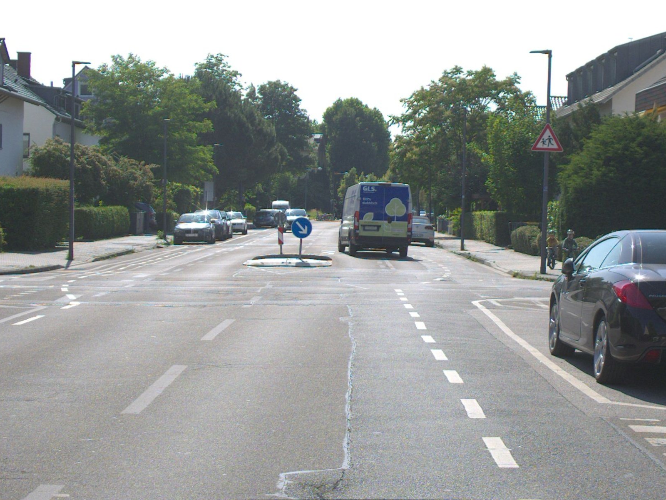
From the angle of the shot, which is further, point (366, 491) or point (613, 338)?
point (613, 338)

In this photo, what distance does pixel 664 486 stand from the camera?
25.9ft

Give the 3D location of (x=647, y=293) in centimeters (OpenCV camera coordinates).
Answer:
(272, 37, 1230)

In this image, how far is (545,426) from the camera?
32.9ft

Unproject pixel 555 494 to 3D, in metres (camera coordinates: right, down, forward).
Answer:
(1.18, 1.29, 7.58)

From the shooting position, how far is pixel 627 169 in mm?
43993

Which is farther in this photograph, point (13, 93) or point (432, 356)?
point (13, 93)

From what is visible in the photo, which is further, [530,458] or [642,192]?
[642,192]

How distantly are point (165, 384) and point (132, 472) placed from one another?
3.92m

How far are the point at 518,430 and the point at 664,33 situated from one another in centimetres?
6067

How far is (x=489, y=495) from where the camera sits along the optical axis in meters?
7.64

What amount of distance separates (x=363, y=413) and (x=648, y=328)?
9.42 feet

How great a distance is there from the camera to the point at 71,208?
51.1 metres

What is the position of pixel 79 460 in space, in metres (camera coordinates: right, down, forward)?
(-1.50, 1.24, 8.48)

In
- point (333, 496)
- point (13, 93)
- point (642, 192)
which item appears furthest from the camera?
point (13, 93)

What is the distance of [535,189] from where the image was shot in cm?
6600

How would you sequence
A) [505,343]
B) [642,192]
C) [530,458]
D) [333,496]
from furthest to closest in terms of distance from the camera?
1. [642,192]
2. [505,343]
3. [530,458]
4. [333,496]

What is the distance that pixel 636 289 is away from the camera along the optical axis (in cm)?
1244

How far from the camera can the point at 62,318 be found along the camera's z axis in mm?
19471

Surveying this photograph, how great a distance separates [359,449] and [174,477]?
1432 mm

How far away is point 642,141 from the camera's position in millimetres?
44307

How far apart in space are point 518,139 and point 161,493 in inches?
2283

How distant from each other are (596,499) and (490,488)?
635 millimetres
